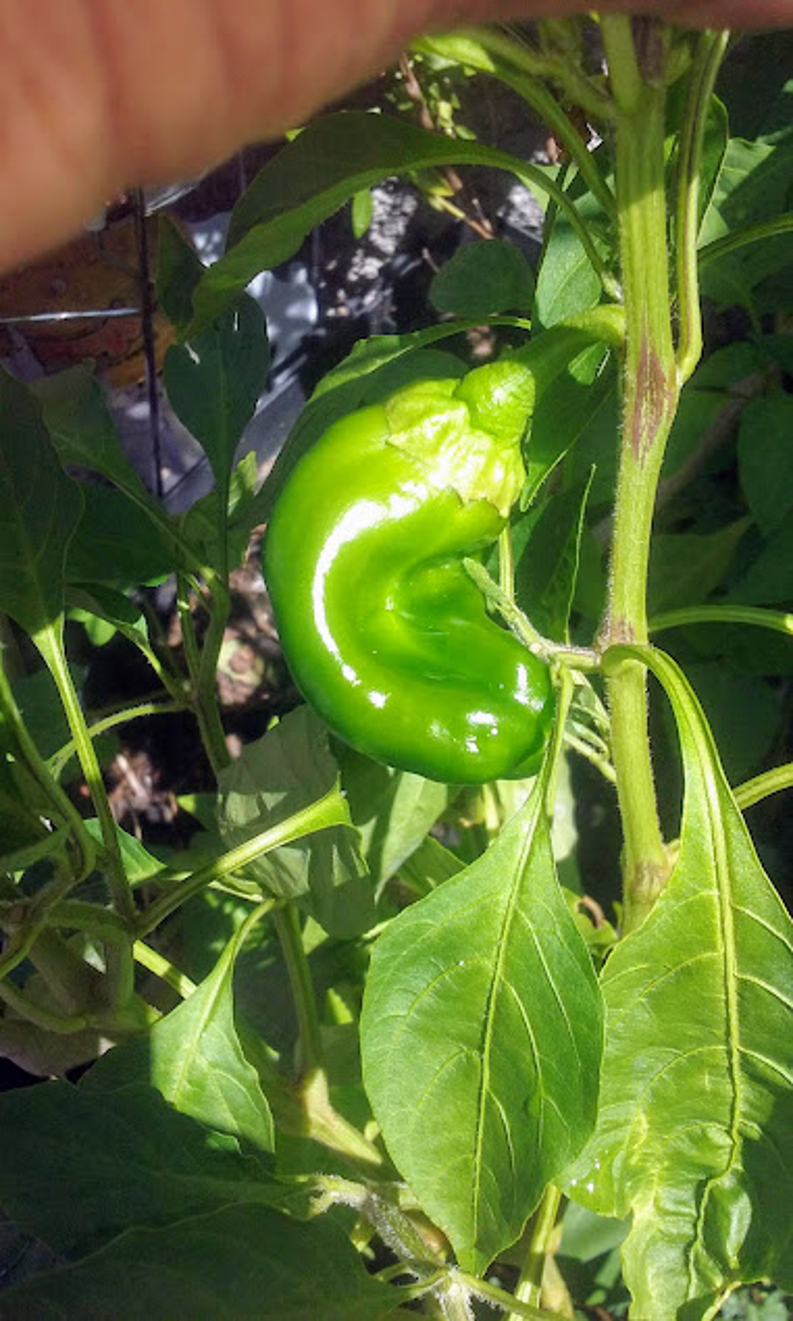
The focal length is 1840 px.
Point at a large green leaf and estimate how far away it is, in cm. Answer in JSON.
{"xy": [483, 1039], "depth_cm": 34.3}
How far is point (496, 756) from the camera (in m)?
0.371
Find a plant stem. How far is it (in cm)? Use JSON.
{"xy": [637, 442], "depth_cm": 32.9}
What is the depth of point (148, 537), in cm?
45.4
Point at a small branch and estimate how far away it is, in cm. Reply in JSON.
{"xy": [692, 194], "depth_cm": 31.3}
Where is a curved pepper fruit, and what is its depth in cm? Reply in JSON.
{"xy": [415, 579], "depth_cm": 37.8}
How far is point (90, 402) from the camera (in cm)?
44.8
